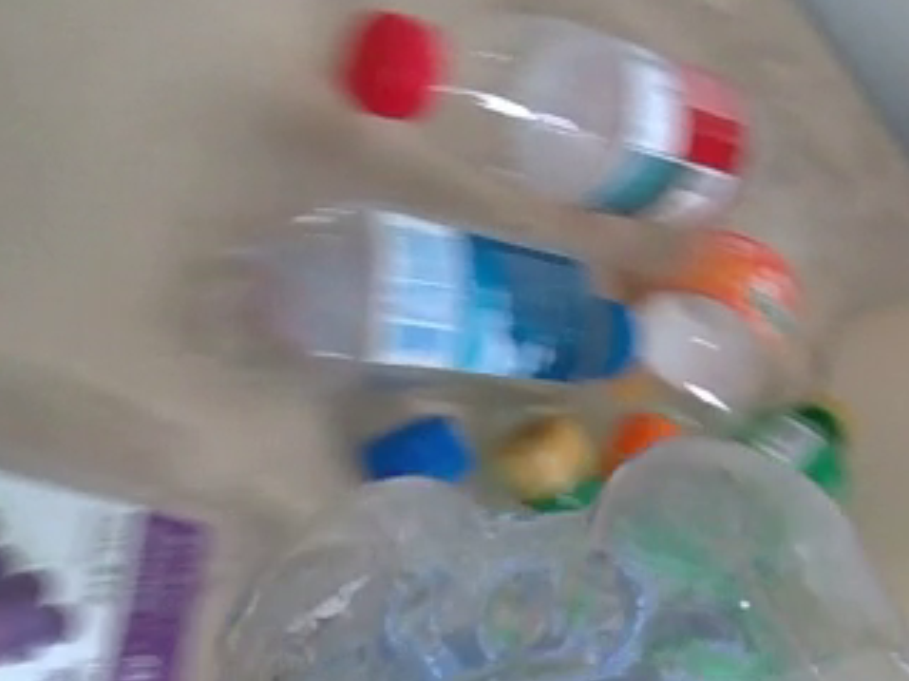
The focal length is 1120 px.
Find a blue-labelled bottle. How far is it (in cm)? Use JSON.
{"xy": [394, 297], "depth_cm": 29.1}
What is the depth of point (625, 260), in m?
0.48
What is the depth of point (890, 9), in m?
0.76
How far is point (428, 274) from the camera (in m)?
0.30
